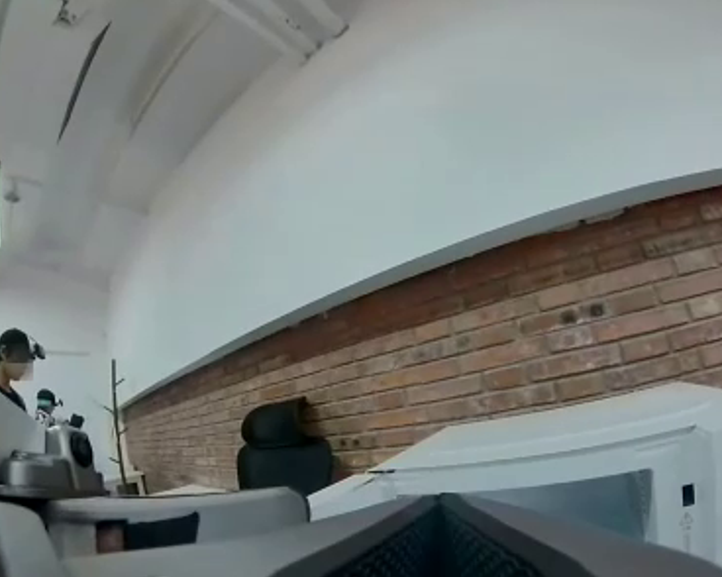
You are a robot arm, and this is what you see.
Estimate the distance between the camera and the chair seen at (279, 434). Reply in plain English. From the viewpoint of this photo, the chair seen at (279, 434) is 1010 mm away.
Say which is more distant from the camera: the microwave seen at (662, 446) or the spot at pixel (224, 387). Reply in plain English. Comparing the spot at pixel (224, 387) and the microwave seen at (662, 446), the more distant object is the spot at pixel (224, 387).
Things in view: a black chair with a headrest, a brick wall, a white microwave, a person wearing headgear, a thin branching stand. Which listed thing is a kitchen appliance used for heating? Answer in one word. Microwave
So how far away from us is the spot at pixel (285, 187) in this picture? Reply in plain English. From where the picture was taken, the spot at pixel (285, 187) is about 1255 mm away.
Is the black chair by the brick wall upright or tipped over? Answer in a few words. It is upright.
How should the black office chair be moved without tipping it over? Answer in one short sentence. Push it slowly and steadily by its backrest, keeping it upright.
